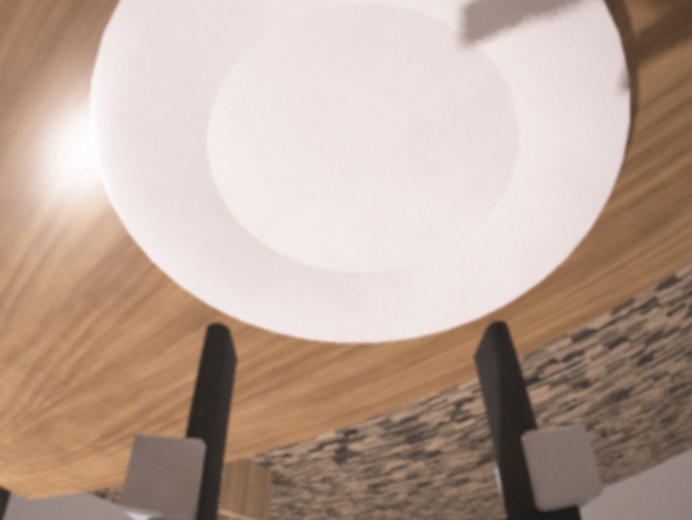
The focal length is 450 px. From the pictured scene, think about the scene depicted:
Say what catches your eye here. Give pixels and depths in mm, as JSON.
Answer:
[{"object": "plate", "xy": [359, 104], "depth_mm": 188}]

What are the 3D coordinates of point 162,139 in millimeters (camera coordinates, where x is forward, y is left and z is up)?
(190, 84, 55)

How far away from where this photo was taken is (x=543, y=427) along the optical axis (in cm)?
217.9

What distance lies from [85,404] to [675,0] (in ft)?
1.889

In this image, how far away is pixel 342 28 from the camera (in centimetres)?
16.3

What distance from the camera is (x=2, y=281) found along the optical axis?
10.89 inches

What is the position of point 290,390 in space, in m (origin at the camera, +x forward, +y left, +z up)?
(0.367, 0.046, -0.110)

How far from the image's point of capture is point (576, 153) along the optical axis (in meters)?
0.196

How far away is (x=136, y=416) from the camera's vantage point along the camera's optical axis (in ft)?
1.387

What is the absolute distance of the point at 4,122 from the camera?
0.612ft

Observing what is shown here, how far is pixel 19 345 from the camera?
339 mm

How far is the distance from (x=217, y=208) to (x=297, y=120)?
0.066 m

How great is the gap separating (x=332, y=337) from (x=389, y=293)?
5.0cm

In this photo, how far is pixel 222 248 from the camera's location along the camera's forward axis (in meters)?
0.240
